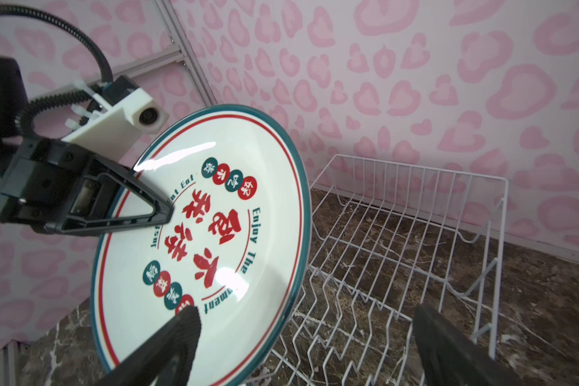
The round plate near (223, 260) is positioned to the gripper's left.
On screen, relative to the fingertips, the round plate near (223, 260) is higher.
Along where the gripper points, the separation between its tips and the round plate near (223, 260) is 0.059m.
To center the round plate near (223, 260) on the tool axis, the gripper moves 0.060m left and 0.025m down.
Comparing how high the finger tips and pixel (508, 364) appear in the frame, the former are higher.
